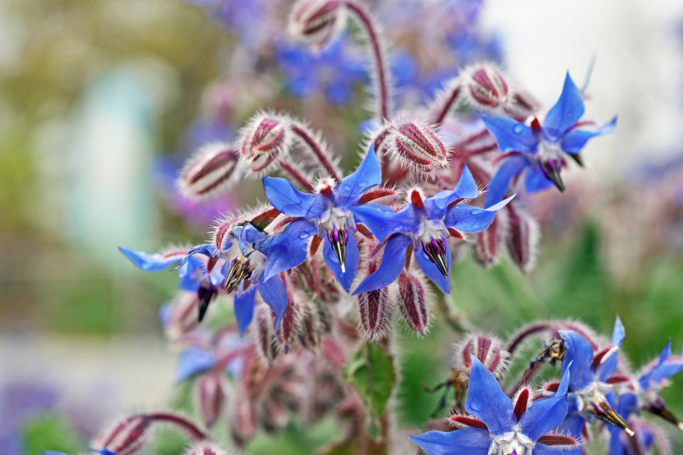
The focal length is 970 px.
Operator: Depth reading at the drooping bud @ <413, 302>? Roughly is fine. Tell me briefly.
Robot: The camera is 14 cm from the drooping bud @ <413, 302>.
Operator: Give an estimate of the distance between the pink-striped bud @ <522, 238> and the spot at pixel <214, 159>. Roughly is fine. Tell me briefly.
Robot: 5 cm
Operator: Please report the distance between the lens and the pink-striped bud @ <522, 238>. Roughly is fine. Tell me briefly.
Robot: Maybe 16 cm.
